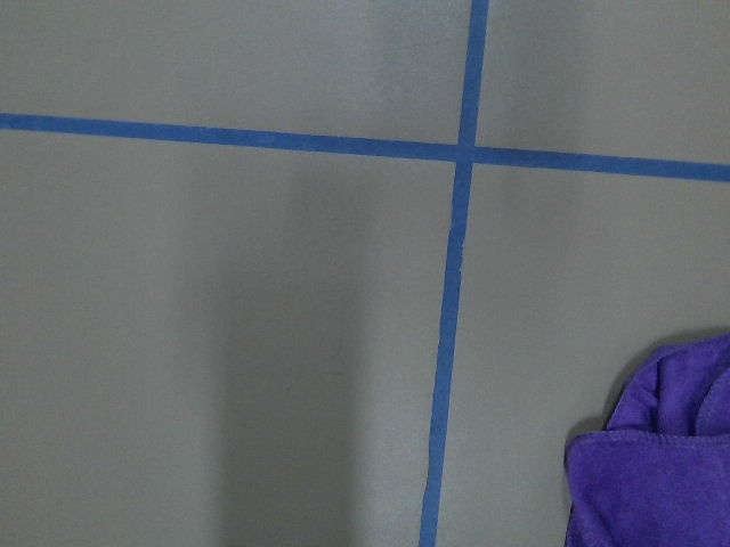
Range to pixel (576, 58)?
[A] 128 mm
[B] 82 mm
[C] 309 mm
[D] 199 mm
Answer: [C] 309 mm
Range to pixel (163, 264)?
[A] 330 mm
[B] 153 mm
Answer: [A] 330 mm
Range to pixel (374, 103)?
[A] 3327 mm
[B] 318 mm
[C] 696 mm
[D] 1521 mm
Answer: [B] 318 mm
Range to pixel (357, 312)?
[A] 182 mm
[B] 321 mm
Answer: [B] 321 mm
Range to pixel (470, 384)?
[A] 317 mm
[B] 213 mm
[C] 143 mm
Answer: [A] 317 mm
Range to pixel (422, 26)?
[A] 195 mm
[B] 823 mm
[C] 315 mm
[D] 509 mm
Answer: [C] 315 mm
